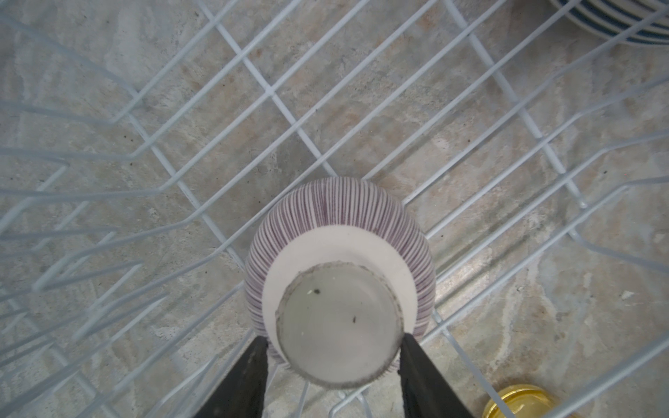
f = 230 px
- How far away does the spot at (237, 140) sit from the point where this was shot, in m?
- 0.171 m.
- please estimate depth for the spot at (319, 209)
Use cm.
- 10.9 cm.
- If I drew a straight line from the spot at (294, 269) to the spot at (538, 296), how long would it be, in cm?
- 18.7 cm.
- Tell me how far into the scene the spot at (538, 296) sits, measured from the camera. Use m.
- 0.172 m.
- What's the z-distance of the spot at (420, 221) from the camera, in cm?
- 17.0 cm.
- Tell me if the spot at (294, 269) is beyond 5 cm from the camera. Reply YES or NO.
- YES.
